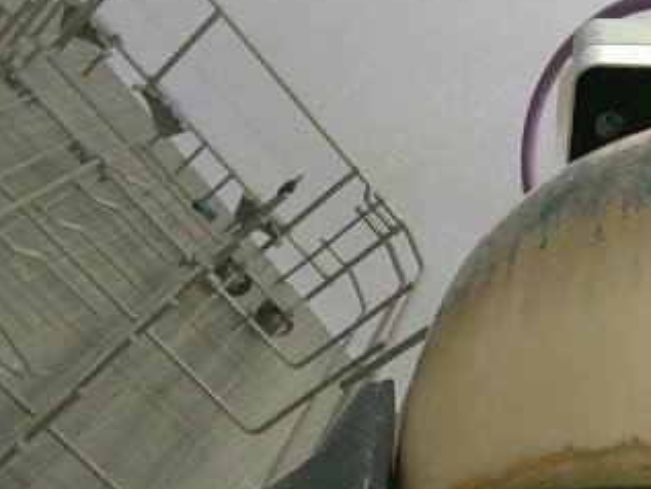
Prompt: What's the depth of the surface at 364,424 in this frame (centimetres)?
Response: Roughly 12.3 cm.

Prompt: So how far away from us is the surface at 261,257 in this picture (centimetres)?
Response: About 73.7 cm from the camera.

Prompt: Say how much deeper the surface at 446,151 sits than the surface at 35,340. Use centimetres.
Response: The gap is 20.5 cm.

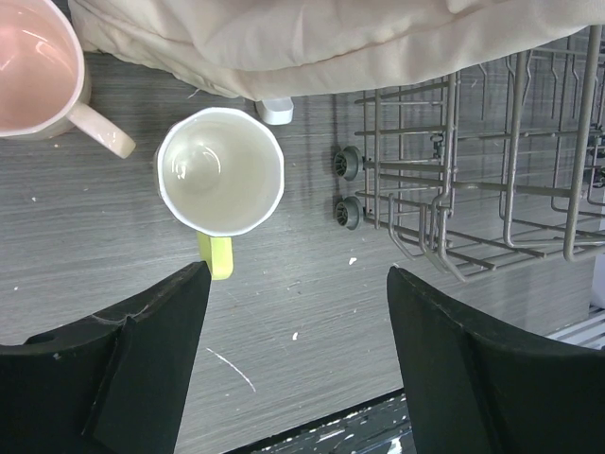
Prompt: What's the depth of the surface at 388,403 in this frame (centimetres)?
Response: Roughly 49.1 cm.

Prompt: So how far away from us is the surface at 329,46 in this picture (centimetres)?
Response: About 14.2 cm from the camera.

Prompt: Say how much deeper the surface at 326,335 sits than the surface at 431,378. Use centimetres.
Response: The gap is 33.0 cm.

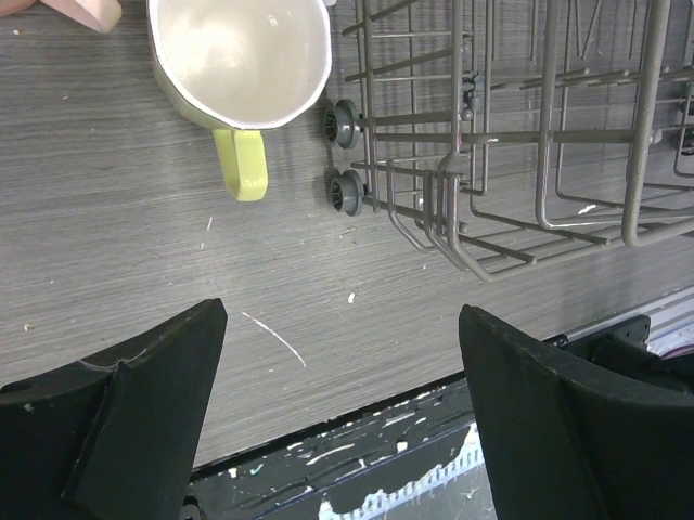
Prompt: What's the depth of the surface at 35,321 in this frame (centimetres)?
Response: Roughly 27.9 cm.

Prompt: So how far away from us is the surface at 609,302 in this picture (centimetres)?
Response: About 55.0 cm from the camera.

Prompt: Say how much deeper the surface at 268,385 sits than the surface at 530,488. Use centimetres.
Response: The gap is 27.2 cm.

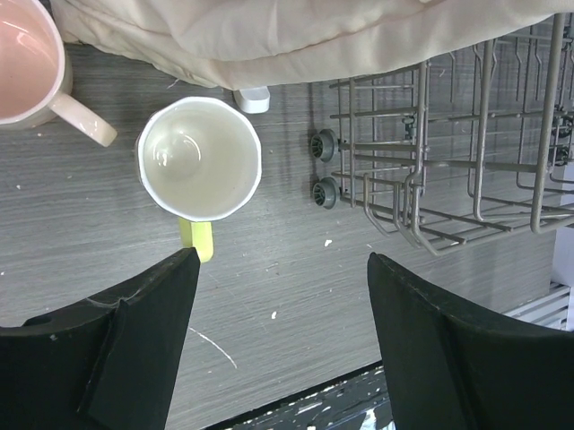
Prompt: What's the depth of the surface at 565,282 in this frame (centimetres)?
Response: Roughly 72.2 cm.

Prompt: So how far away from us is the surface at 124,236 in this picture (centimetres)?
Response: About 32.3 cm from the camera.

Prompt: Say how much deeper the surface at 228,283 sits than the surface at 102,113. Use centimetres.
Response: The gap is 8.0 cm.

